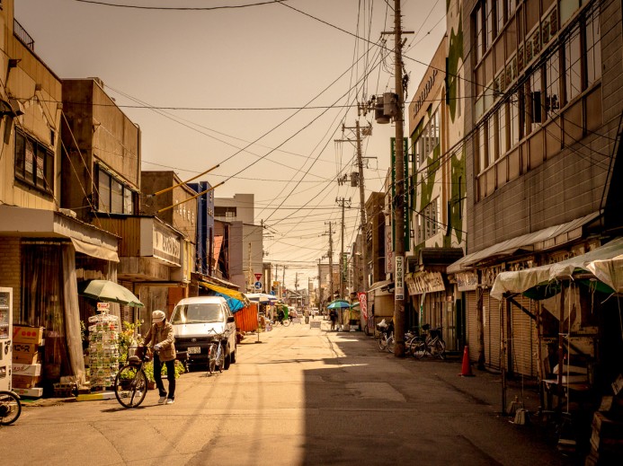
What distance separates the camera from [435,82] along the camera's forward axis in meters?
34.9

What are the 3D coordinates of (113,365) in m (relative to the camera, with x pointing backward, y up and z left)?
(-16.98, -3.01, 4.47)

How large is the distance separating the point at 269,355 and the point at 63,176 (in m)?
12.3

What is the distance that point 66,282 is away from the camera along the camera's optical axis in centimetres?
1672

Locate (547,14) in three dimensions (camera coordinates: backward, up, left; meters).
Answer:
(-18.39, 5.35, -5.76)

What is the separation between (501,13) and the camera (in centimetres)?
2336

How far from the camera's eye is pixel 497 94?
22.7 metres

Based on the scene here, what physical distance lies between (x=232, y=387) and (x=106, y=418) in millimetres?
5275

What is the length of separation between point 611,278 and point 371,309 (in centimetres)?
4786

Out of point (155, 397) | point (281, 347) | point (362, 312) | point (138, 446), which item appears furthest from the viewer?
point (362, 312)

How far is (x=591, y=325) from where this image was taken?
14008 mm

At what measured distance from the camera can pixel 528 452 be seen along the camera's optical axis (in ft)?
32.8

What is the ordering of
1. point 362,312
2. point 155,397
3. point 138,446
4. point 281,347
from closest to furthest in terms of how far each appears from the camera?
point 138,446, point 155,397, point 281,347, point 362,312

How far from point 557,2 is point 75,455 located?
47.1ft

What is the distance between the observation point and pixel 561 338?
11383 mm

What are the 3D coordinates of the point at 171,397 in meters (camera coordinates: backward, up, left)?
(-15.06, -3.30, 2.81)

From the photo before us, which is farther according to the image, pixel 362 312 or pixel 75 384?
pixel 362 312

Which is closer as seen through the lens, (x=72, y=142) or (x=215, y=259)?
(x=72, y=142)

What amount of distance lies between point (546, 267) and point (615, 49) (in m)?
5.43

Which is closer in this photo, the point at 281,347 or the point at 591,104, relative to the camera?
the point at 591,104

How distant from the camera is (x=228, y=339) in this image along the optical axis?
24125 millimetres

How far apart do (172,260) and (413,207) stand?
18.1 m

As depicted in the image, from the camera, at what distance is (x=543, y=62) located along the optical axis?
17.5 meters
